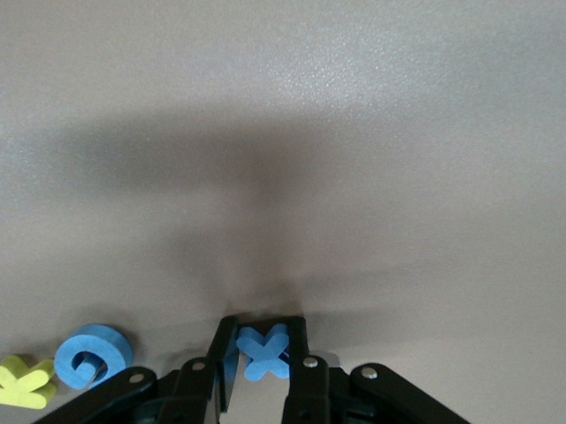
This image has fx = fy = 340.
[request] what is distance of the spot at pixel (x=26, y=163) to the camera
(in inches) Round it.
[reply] Estimated at 5 in.
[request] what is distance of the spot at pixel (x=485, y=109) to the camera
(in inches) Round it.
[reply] Estimated at 5 in.
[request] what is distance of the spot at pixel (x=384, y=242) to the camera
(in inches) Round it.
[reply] Estimated at 6 in.
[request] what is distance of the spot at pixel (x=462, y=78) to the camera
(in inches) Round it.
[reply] Estimated at 5 in.
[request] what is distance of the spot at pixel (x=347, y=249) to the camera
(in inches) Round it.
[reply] Estimated at 6 in.
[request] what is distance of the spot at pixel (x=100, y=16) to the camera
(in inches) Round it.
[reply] Estimated at 5 in.
